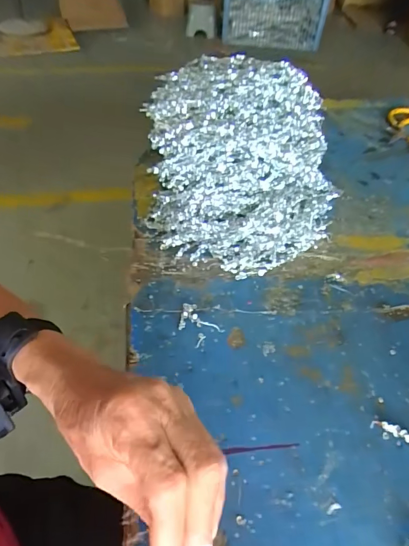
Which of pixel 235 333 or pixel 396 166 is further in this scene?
pixel 396 166

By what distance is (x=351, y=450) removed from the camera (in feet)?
1.017

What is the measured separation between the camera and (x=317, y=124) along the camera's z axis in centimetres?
46.8

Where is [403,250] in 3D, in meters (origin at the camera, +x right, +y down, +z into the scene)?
(0.253, -0.029, 0.482)

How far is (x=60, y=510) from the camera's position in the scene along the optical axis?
415mm

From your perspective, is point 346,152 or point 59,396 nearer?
point 59,396

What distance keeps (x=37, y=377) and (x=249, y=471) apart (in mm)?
175

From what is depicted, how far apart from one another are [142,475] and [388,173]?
578 millimetres

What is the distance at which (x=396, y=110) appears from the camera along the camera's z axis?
71.5 cm

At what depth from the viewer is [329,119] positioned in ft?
2.254

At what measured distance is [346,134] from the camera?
2.162ft

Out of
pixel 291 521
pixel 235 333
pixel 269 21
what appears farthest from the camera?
pixel 269 21

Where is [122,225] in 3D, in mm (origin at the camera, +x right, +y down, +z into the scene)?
(-303, -176, 1408)

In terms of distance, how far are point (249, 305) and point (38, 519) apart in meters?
0.319

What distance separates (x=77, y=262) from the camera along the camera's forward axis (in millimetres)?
1457

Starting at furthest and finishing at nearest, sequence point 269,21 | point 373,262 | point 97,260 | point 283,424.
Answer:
point 269,21 > point 97,260 > point 373,262 > point 283,424

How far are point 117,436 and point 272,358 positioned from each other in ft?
0.684

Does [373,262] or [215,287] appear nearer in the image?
[215,287]

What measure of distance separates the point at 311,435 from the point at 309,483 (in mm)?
38

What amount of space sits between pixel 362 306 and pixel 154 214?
26.7 cm

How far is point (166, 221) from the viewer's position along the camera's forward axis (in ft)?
1.510

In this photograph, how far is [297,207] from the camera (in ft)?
1.494

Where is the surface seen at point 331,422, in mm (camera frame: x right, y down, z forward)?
(109, 127, 325)
